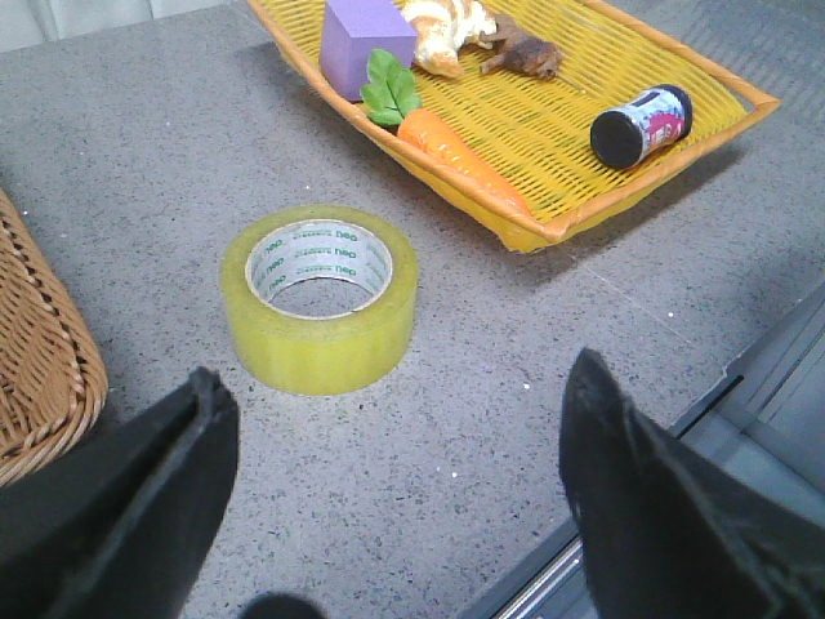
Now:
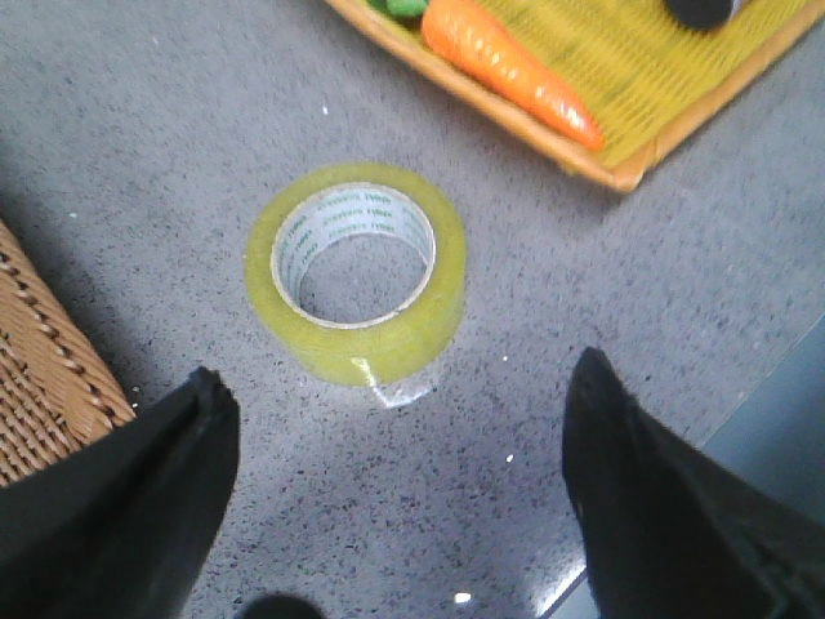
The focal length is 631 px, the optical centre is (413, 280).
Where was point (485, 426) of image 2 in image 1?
[418, 439]
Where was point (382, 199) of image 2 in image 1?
[350, 236]
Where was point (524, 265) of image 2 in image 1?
[465, 316]
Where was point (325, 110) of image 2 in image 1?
[308, 187]
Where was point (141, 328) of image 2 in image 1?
[105, 328]
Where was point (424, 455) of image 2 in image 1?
[358, 459]
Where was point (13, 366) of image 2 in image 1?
out of view
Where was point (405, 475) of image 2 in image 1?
[336, 474]
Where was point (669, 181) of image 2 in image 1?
[591, 269]
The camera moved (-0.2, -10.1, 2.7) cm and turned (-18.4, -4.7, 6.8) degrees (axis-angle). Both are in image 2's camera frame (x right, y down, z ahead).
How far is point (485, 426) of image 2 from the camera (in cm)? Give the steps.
In image 1: (418, 439)
Lens distortion: small
With the camera's turn undone = (418, 439) rotated by (18.4, 4.7, -6.8) degrees = (476, 229)
Disparity in y = 229 - 426 = -197 px
Pixels from centre = 229 - 280 = -51 px
Depth = (focal length * move down - pixels from centre * move ahead) / disparity = (631 * (-10.1) - (-51) * 2.7) / (-197) = (-6373.1 - (-137.7)) / (-197) = -6235.4 / (-197) = 31.7 cm
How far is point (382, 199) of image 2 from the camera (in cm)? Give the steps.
In image 1: (350, 236)
Lens distortion: small
With the camera's turn undone = (350, 236) rotated by (18.4, 4.7, -6.8) degrees = (382, 27)
Disparity in y = 27 - 199 = -172 px
Pixels from centre = 27 - 280 = -253 px
Depth = (focal length * move down - pixels from centre * move ahead) / disparity = (631 * (-10.1) - (-253) * 2.7) / (-172) = (-6373.1 - (-683.1)) / (-172) = -5690 / (-172) = 33.1 cm
